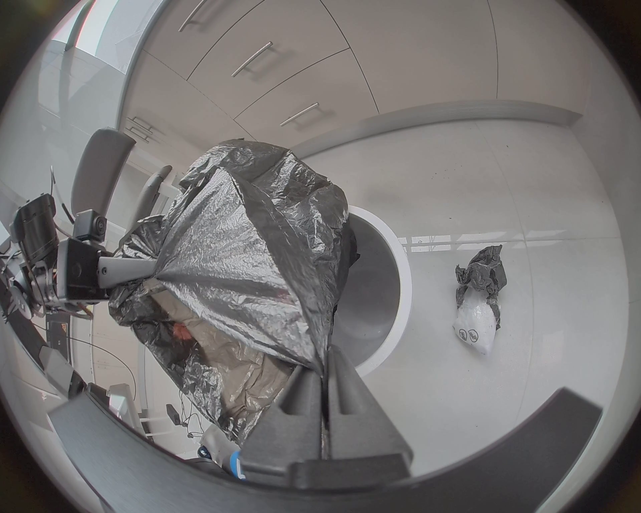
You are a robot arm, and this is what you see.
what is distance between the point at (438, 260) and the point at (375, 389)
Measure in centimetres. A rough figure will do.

approx 33 cm

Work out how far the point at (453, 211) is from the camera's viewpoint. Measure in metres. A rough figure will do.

It's 0.36 m away.

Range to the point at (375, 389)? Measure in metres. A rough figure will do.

Estimated at 0.33 m.

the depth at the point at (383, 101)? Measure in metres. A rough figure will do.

That's 0.38 m.

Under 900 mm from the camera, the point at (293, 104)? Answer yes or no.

yes

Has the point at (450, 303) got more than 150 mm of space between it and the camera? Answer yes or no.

yes

